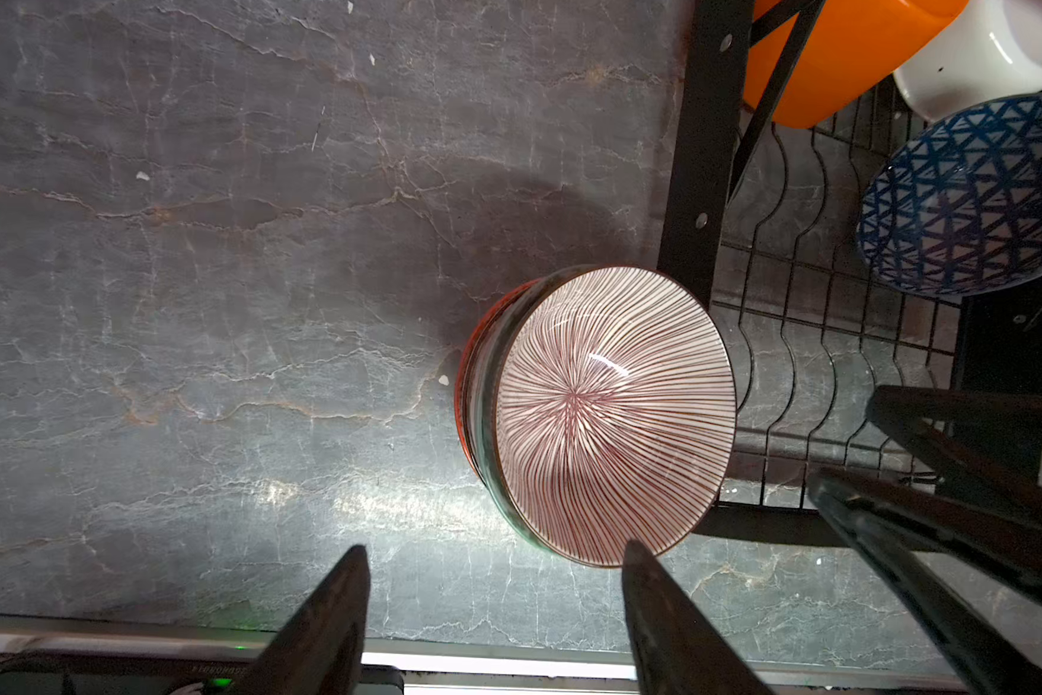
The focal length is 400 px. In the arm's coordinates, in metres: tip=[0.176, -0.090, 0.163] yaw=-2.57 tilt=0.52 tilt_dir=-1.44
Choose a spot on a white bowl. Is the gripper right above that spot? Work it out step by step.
White bowl: at (968, 56)
Going straight down, the gripper lands at: (436, 424)
Gap right in the picture ≈ 0.334 m
Gap up in the picture ≈ 0.217 m
Picture right, in the arm's axes = (cos(yaw), sin(yaw)) = (cos(-2.57), sin(-2.57)) = (-0.841, -0.541)
Picture up, in the arm's axes = (-sin(yaw), cos(yaw)) = (0.541, -0.841)
Move = gap right × picture right + gap up × picture up = 0.334 × (-0.841, -0.541) + 0.217 × (0.541, -0.841) = (-0.163, -0.363) m
New position = tip + move = (0.176, -0.090) + (-0.163, -0.363) = (0.013, -0.453) m
Distance to move = √((-0.163)² + (-0.363)²) = 0.398 m
Lined up (within 0.02 m)? 0.398 ≥ 0.02, so no
